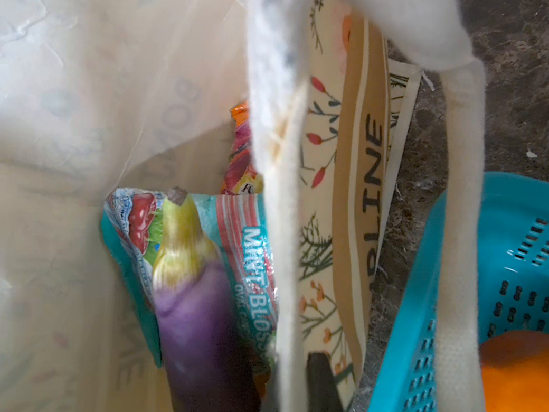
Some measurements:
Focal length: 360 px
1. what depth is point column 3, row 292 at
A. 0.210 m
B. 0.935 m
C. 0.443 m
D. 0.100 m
A
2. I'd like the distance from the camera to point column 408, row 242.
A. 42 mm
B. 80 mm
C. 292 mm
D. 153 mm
C
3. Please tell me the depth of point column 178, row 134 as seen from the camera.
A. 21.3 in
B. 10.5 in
B
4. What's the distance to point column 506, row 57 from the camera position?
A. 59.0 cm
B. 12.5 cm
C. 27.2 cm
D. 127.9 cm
C
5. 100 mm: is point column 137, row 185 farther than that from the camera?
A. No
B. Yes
B
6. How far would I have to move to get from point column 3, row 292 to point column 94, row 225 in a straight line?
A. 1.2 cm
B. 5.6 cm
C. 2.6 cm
B
